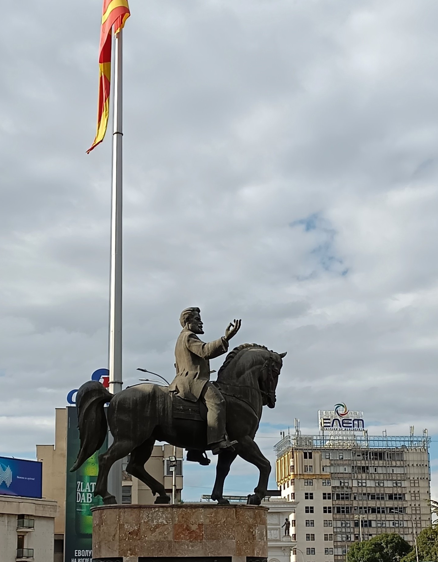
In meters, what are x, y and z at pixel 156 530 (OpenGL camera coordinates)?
(-1.08, -4.31, -15.37)

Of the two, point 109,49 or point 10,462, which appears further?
point 10,462

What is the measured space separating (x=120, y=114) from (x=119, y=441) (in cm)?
1030

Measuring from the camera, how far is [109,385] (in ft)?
69.3

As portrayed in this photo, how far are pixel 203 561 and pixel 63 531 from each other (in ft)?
222

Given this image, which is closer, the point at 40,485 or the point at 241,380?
the point at 241,380

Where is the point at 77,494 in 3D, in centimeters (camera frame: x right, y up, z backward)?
(-1008, -1523, -6345)

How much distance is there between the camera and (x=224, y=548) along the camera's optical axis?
15.4 meters

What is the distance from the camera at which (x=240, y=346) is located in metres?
17.2

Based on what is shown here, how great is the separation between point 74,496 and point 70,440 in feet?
13.1

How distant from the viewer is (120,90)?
2300 centimetres

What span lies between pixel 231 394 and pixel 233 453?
1075 millimetres

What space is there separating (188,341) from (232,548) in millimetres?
3726

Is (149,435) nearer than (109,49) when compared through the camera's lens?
Yes

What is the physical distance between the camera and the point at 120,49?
23.3m

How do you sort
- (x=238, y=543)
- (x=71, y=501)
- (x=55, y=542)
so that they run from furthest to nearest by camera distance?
(x=55, y=542) > (x=71, y=501) > (x=238, y=543)

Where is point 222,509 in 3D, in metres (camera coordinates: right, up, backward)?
(0.07, -4.00, -15.61)

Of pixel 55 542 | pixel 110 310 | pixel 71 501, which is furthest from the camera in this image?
pixel 55 542

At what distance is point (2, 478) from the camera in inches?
2619

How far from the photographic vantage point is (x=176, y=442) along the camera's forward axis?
53.5 ft

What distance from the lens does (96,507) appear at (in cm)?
1619

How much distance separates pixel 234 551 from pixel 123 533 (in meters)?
1.95

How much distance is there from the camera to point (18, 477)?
6792cm
